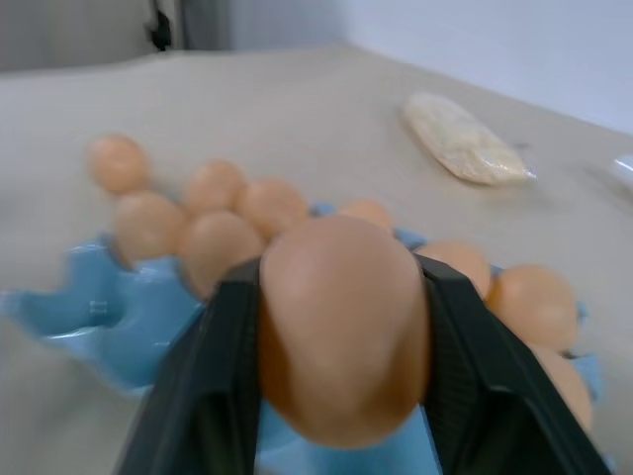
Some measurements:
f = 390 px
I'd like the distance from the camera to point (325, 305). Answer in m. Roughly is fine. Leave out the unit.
0.07

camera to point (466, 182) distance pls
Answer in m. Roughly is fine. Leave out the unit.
0.37

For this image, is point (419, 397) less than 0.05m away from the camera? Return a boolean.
false

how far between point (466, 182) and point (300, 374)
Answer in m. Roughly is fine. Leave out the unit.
0.35

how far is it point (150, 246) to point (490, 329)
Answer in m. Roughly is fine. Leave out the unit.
0.17

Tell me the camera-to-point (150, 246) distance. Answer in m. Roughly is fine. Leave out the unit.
0.20

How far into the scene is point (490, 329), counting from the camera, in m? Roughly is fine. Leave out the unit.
0.06

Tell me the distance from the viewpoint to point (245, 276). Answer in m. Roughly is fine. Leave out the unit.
0.08

